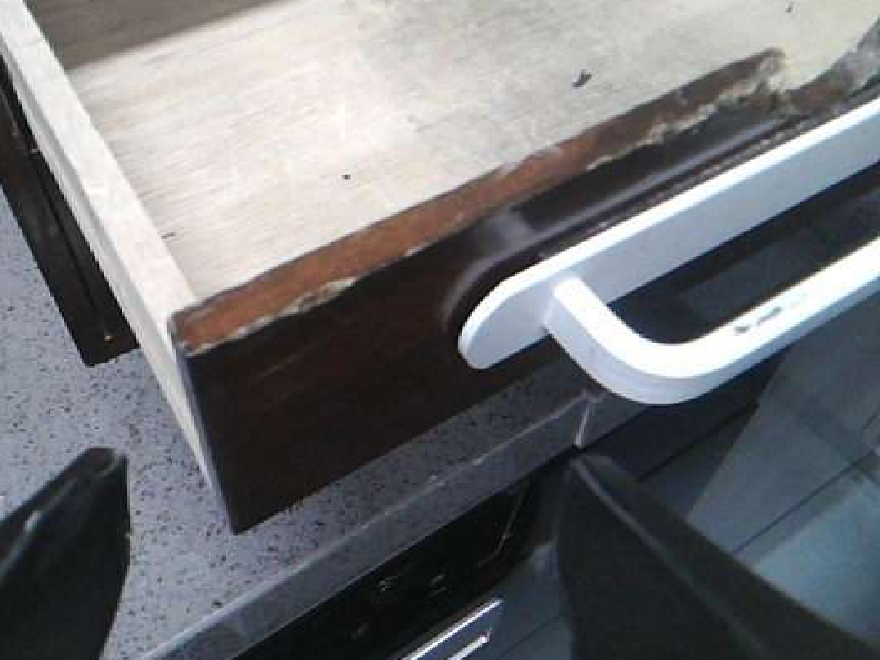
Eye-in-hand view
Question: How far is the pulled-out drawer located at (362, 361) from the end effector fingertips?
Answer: 4.6 centimetres

